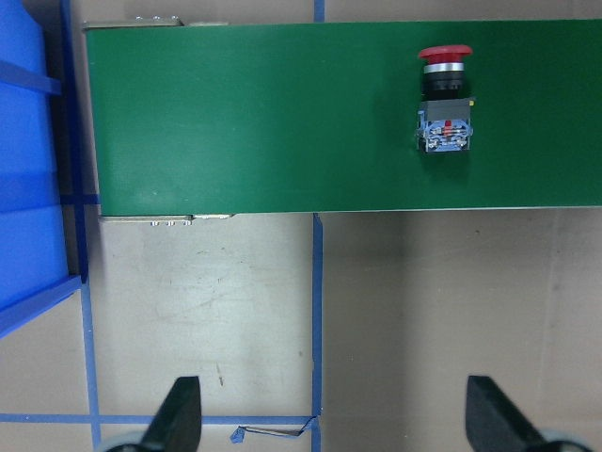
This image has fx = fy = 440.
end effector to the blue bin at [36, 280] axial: 22.4 cm
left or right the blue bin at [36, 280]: Left
